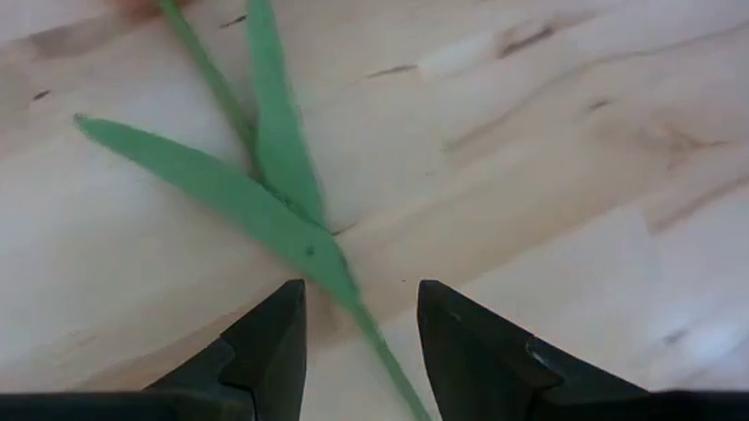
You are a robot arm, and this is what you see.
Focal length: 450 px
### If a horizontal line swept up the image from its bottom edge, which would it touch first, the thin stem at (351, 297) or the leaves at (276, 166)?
the thin stem

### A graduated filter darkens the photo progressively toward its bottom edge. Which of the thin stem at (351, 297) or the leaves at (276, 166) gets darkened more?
the thin stem

